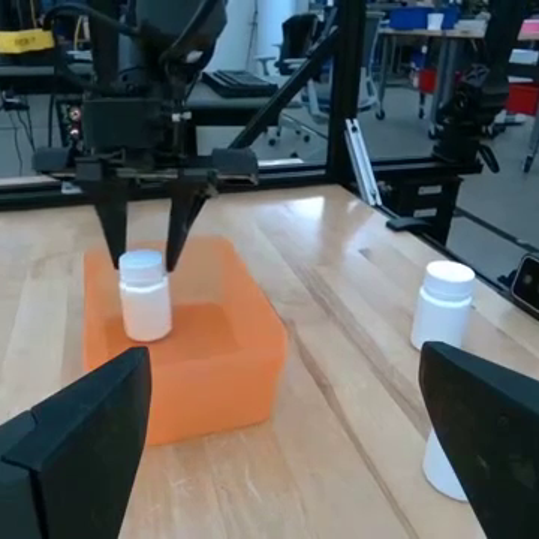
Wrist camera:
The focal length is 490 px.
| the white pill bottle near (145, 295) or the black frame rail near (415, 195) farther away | The black frame rail |
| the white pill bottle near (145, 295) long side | 76 mm |
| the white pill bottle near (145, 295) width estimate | 40 mm |
